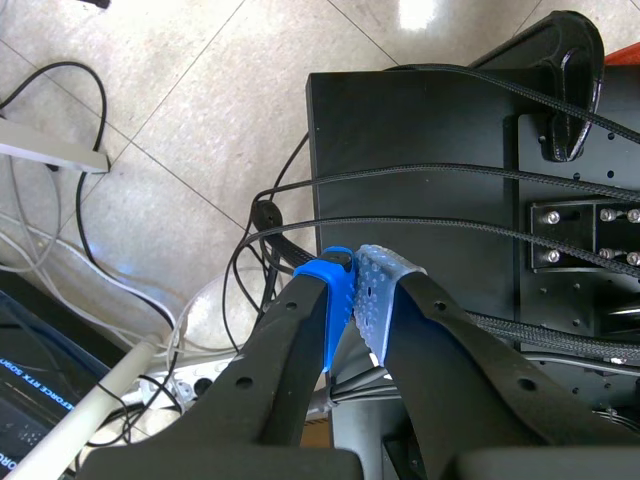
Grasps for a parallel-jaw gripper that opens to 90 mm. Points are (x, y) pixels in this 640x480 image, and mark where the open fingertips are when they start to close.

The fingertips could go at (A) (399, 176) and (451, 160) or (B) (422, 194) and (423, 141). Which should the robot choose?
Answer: B

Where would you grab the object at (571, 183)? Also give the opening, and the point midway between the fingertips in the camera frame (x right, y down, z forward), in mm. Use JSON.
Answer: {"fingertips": [[440, 192], [444, 145]], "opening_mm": 27, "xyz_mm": [70, -46, 230]}

